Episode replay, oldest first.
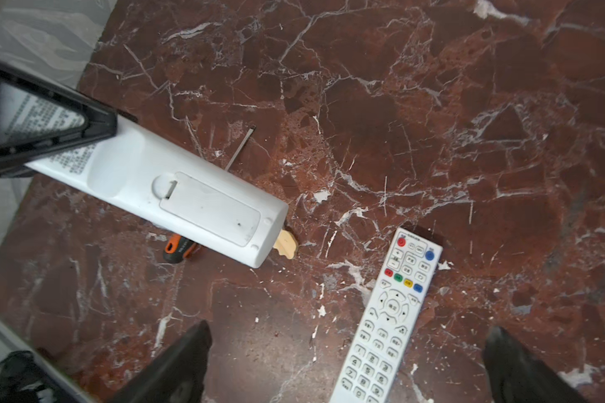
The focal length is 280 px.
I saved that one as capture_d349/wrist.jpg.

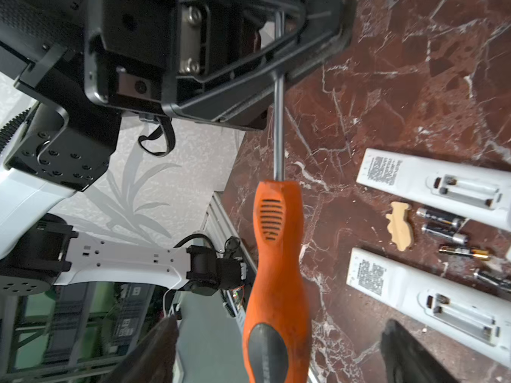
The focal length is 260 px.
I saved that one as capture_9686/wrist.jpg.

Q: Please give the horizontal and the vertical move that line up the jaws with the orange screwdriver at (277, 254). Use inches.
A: Right: 0.1 inches, up: 0.6 inches.
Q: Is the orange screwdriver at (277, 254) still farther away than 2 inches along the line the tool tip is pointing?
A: No.
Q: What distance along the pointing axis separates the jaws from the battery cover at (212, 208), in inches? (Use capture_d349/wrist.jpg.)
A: Around 3.8 inches.
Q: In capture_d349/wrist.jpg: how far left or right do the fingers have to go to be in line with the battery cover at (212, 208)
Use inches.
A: Left: 3.3 inches.
